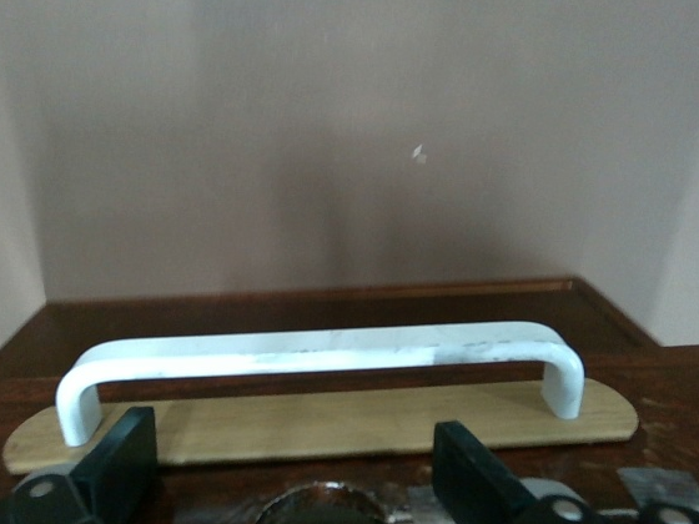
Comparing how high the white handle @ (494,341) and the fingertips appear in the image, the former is higher.
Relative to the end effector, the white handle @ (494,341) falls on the right.
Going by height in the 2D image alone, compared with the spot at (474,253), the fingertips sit lower.
